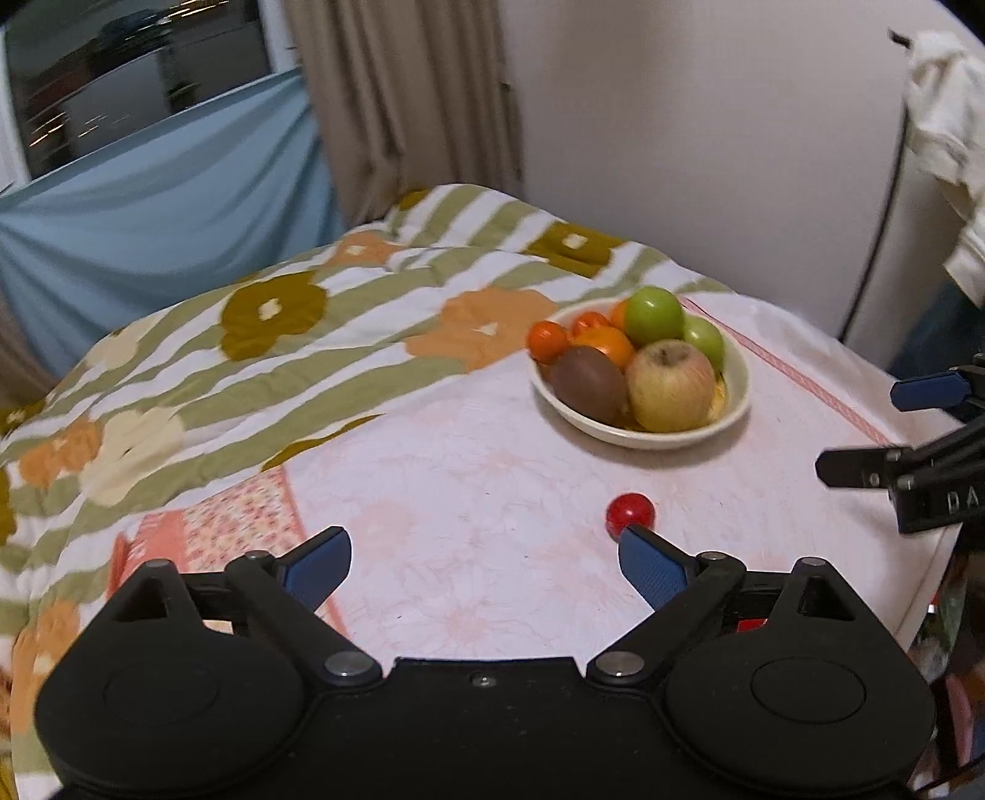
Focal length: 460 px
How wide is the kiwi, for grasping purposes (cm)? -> 6.1 cm
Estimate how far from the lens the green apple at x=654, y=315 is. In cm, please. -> 34.1 cm
